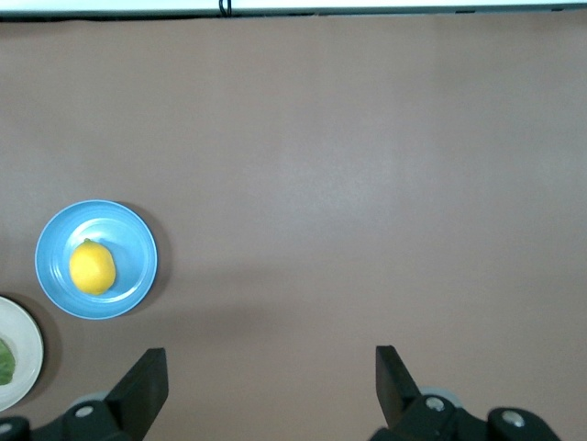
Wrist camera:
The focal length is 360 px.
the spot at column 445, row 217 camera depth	25 in
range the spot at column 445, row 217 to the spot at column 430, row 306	6 in
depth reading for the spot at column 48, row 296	23 in
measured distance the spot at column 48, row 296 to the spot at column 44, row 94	14 in
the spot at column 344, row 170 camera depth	25 in
